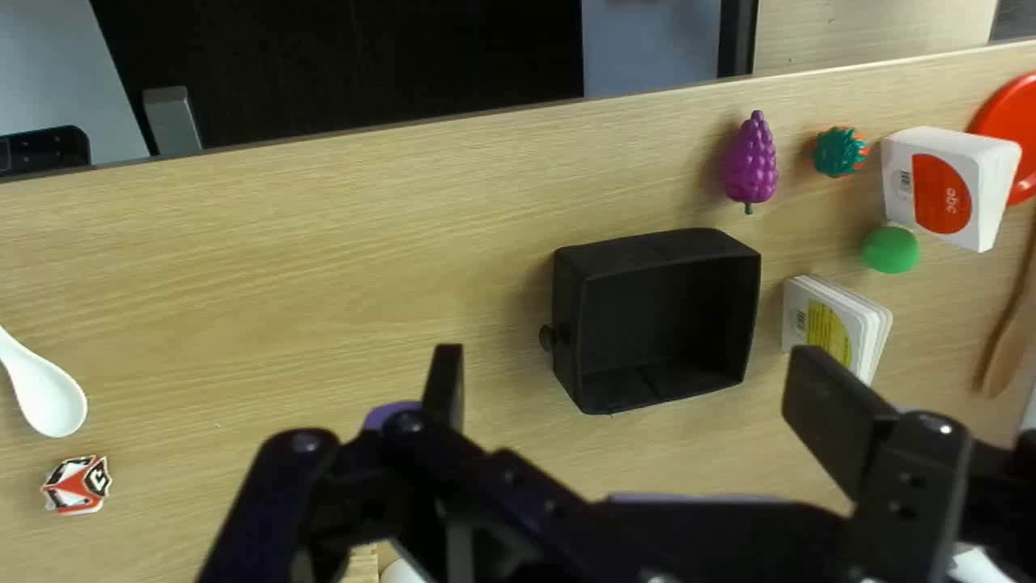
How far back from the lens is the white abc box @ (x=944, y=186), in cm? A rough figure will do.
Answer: Around 53 cm.
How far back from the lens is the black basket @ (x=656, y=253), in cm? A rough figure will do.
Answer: Around 50 cm.
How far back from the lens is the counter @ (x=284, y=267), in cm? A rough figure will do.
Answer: Around 47 cm.
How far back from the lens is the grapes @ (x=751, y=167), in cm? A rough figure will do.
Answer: Around 50 cm.
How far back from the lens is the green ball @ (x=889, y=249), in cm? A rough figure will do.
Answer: Around 59 cm.
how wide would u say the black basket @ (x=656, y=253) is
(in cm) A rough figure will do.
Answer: Just about 20 cm.
